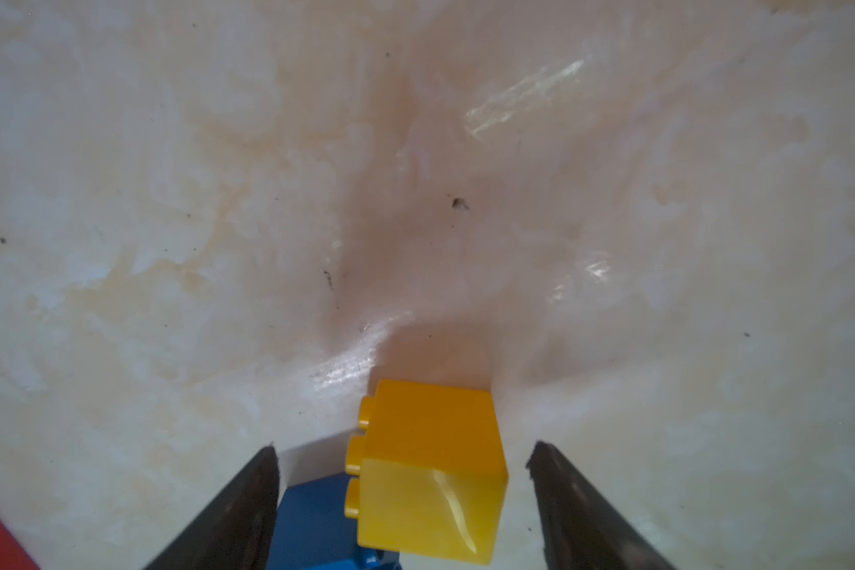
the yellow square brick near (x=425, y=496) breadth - 1.7 in
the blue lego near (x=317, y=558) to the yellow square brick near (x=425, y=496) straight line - 1.8 in
